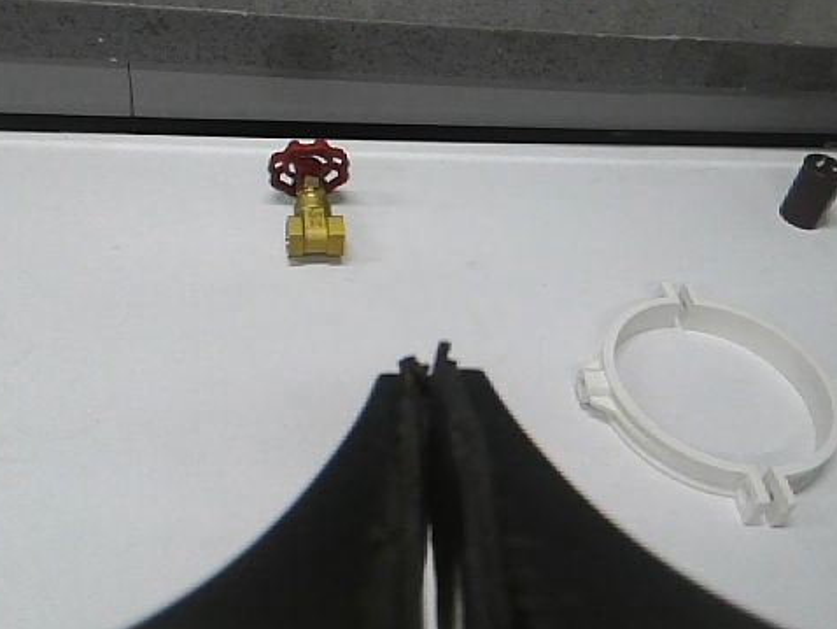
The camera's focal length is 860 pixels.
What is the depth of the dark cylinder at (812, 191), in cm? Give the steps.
Real size ≈ 5.2 cm
Edge pixels: (795, 225), (831, 157)
Apparent size = √((831 − 795)² + (225 − 157)²) = 77 px
Distance from the camera = focal length × real size / apparent size = 860 × 5.2 / 77 = 58.1 cm
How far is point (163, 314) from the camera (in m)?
0.472
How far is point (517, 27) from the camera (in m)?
0.595
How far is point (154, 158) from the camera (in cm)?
57.8
